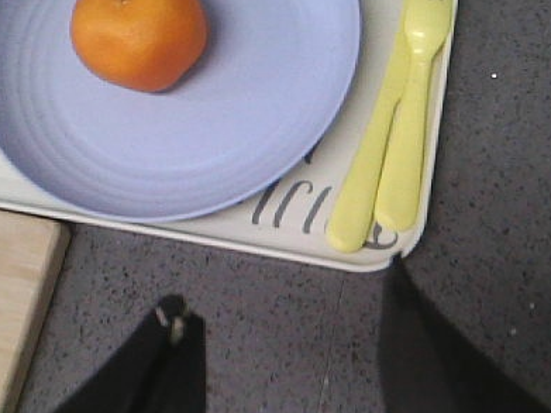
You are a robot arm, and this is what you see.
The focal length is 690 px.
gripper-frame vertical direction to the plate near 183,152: Down
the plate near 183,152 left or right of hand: Left
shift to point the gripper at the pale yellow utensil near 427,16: Right: 3.2 inches, up: 0.2 inches
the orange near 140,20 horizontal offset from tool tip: Left: 2.9 inches
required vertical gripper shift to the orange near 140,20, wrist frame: Up: 0.3 inches
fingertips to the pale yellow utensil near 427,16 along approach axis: 11.8 inches
